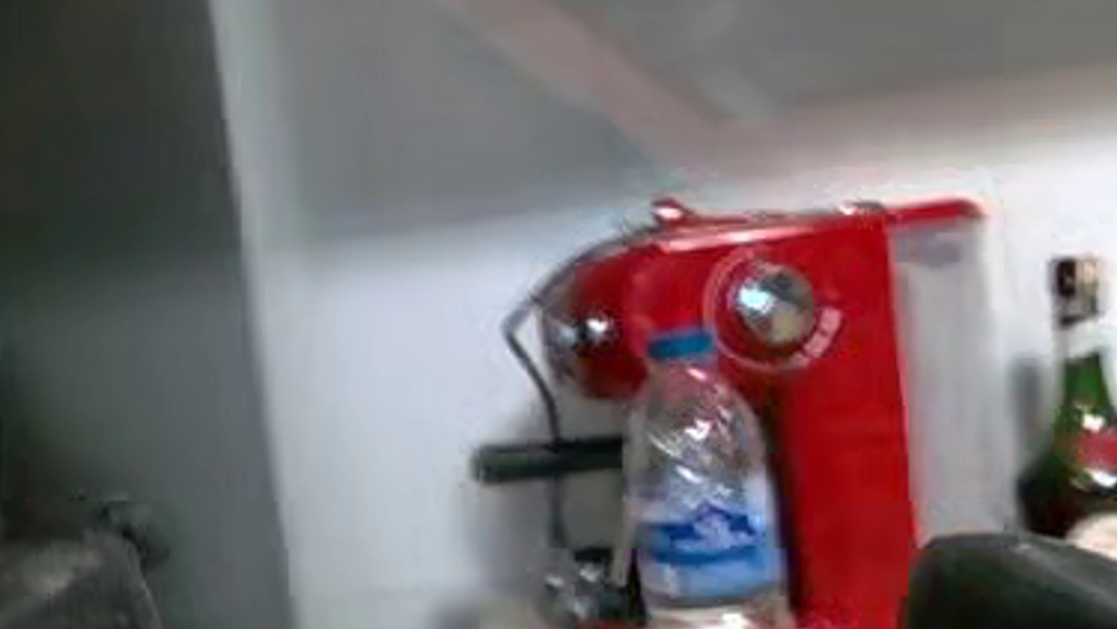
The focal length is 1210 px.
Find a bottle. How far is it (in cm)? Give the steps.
Location: (701, 496)
Opposite edges: (639, 573), (781, 560)
Span in pixels = √((781 − 639)² + (573 − 560)²) = 143 px
Real span ≈ 6.1 cm
Distance from the camera = focal length × real span / span in pixels = 1210 × 6.1 / 143 = 51.6 cm
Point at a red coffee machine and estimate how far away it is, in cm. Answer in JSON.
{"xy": [844, 317], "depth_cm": 67.5}
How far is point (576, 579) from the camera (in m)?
0.760
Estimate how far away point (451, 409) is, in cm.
92.1
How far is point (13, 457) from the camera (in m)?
0.432
